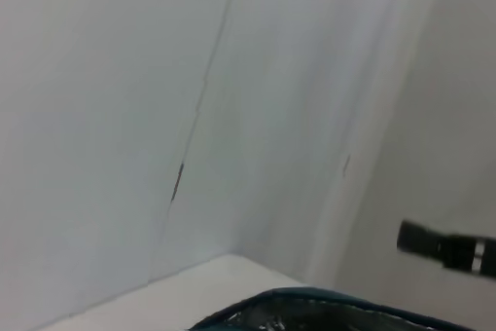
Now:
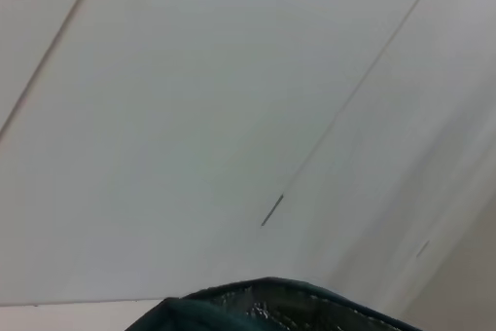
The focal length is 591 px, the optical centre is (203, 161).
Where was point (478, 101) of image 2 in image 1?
[346, 16]
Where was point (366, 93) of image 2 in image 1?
[227, 48]
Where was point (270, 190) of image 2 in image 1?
[166, 167]
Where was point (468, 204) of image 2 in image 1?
[375, 110]
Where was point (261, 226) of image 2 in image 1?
[171, 203]
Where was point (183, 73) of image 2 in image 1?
[20, 94]
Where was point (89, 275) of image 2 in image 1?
[6, 313]
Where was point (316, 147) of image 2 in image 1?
[197, 113]
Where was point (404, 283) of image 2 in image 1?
[341, 200]
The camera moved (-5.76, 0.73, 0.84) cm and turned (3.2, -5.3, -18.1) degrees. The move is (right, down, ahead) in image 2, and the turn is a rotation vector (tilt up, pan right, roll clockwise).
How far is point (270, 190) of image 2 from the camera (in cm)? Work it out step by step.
Same point in image 1: (166, 167)
Lens distortion: small
Without the rotation = (166, 167) rotated by (-3.2, 5.3, 18.1) degrees = (215, 196)
Parallax in x = 215 - 270 = -55 px
Pixels from centre = 215 - 203 = 12 px
Depth = (focal length * move right - pixels from centre * move ahead) / parallax = (591 * (-5.76) - 12 * 0.84) / (-55) = (-3404.16 - 10.08) / (-55) = -3414.24 / (-55) = 62.1 cm
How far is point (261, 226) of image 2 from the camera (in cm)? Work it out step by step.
Same point in image 1: (171, 203)
Lens distortion: small
Without the rotation = (171, 203) rotated by (-3.2, 5.3, 18.1) degrees = (208, 232)
Parallax in x = 208 - 261 = -53 px
Pixels from centre = 208 - 203 = 5 px
Depth = (focal length * move right - pixels from centre * move ahead) / parallax = (591 * (-5.76) - 5 * 0.84) / (-53) = (-3404.16 - 4.2) / (-53) = -3408.36 / (-53) = 64.3 cm
